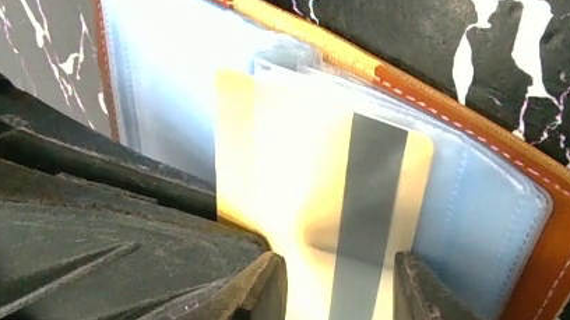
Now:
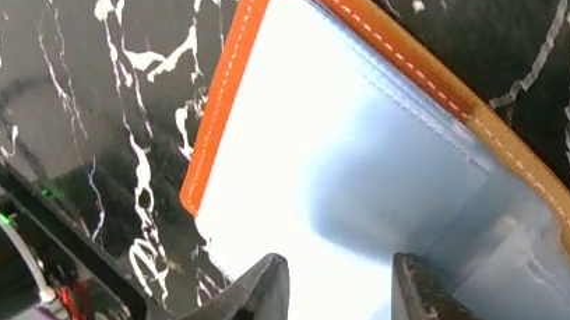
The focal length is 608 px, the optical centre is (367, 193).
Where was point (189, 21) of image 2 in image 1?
[77, 10]
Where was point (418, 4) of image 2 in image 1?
out of view
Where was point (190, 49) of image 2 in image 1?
[85, 33]
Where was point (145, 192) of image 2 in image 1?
hidden
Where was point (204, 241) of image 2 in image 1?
hidden
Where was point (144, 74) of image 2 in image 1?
[74, 77]
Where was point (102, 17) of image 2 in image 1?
[42, 44]
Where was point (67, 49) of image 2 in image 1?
[36, 88]
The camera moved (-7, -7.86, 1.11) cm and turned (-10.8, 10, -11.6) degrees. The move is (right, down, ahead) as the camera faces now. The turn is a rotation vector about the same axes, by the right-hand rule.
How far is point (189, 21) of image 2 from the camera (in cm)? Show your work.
In image 1: (77, 10)
Lens distortion: small
Without the rotation = (77, 10) rotated by (10.8, -10, 11.6) degrees = (-36, -233)
Shift in y = -233 − 21 = -254 px
Pixels from centre = -233 − 193 = -426 px
Depth = (focal length × move down − pixels from centre × move ahead) ÷ shift = (608 × (-7.86) − (-426) × 1.11) ÷ (-254) = (-4778.88 − (-472.86)) ÷ (-254) = -4306.02 ÷ (-254) = 17.0 cm
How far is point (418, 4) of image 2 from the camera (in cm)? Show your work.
In image 1: out of view, so can't triangulate
Depth by eye ≈ 11.8 cm
